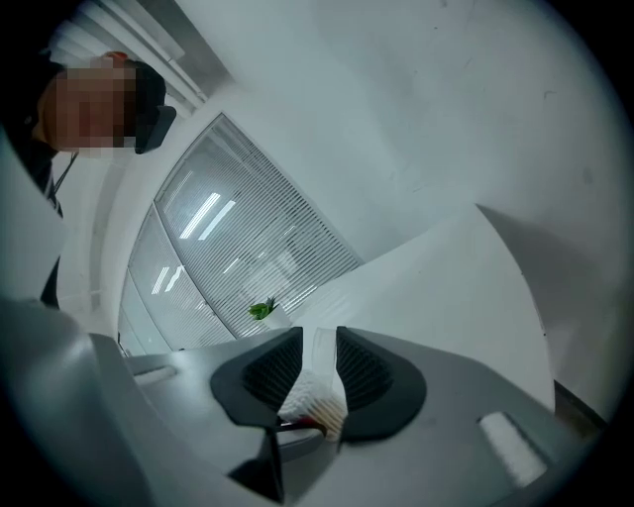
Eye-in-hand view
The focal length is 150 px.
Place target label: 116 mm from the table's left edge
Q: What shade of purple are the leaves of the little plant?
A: They're green, not purple.
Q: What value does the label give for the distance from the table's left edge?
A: The label gives 116 mm.
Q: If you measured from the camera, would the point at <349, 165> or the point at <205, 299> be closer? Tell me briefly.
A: It's the point at <349, 165>.
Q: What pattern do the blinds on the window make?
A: They make a pattern of thin parallel stripes.
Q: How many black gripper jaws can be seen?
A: There are two black gripper jaws.
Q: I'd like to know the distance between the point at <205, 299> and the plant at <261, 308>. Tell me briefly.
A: I'd say 34.9 inches.
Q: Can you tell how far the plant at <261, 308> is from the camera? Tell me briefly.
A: I'd estimate 23.9 inches.
